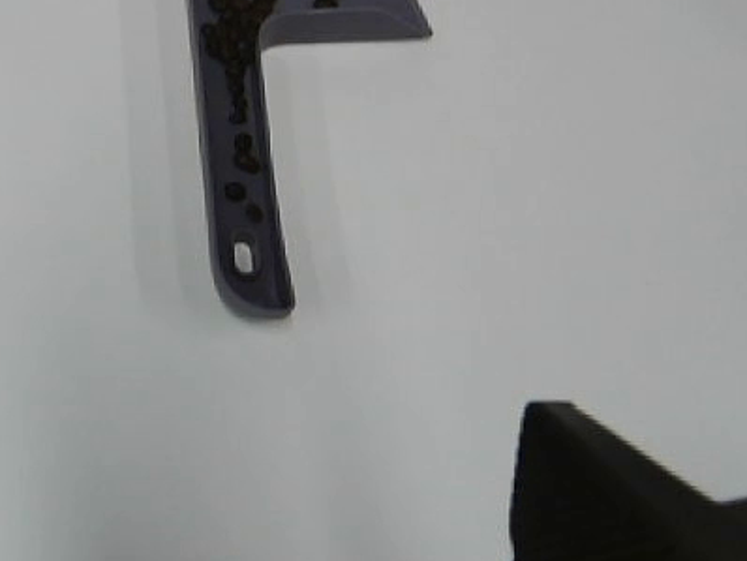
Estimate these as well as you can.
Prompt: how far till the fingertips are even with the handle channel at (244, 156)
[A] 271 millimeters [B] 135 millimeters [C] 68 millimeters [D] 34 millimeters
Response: A

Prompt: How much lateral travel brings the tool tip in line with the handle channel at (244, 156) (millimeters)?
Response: 7 millimeters to the right

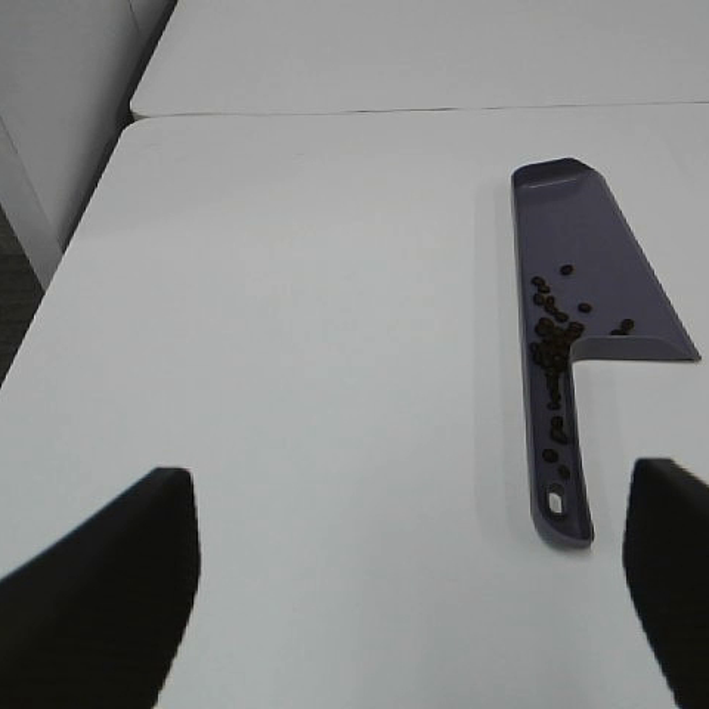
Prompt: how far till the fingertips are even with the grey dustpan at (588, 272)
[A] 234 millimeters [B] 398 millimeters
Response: B

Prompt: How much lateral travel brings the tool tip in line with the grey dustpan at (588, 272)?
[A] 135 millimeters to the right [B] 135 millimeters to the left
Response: A

